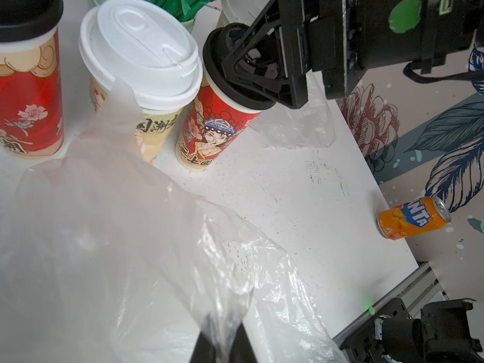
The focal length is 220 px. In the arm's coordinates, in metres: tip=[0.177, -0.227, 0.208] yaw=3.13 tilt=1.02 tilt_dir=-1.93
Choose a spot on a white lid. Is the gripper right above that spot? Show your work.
White lid: at (136, 45)
Where the gripper would land: (137, 317)
Offset right in the picture ≈ -0.055 m
Offset up in the picture ≈ 0.155 m
Picture right, in the arm's axes = (cos(yaw), sin(yaw)) = (cos(3.13), sin(3.13)) = (-1.000, 0.012)
Picture up, in the arm's axes = (-sin(yaw), cos(yaw)) = (-0.012, -1.000)
Move = offset right * picture right + offset up * picture up = -0.055 * (-1.000, 0.012) + 0.155 * (-0.012, -1.000) = (0.053, -0.156) m
Goal = tip + move = (0.177, -0.227) + (0.053, -0.156) = (0.230, -0.383) m
Distance to move = sqrt(0.053^2 + (-0.156)^2) = 0.165 m
Lined up (within 0.02 m)? 0.165 >= 0.02, so no
